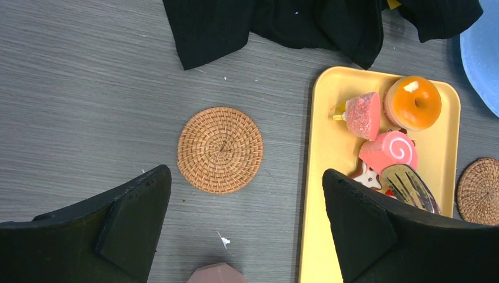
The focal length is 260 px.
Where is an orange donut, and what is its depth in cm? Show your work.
Position in the image: (413, 100)
Edge pixels: (412, 76), (412, 130)
Apparent size = 130 − 76 = 54 px
True size ≈ 6.6 cm
Distance = focal length × true size / apparent size = 260 × 6.6 / 54 = 31.8 cm
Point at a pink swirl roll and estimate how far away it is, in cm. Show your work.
Position in the image: (387, 151)
Edge pixels: (360, 157), (415, 148)
Apparent size = √((415 − 360)² + (157 − 148)²) = 56 px
True size ≈ 6.4 cm
Distance = focal length × true size / apparent size = 260 × 6.4 / 56 = 29.7 cm
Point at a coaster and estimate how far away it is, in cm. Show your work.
Position in the image: (220, 142)
Edge pixels: (220, 107), (220, 193)
Apparent size = 193 − 107 = 86 px
True size ≈ 9.7 cm
Distance = focal length × true size / apparent size = 260 × 9.7 / 86 = 29.3 cm
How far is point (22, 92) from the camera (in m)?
0.249
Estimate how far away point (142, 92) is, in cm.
27.3
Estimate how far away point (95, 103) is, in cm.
26.3
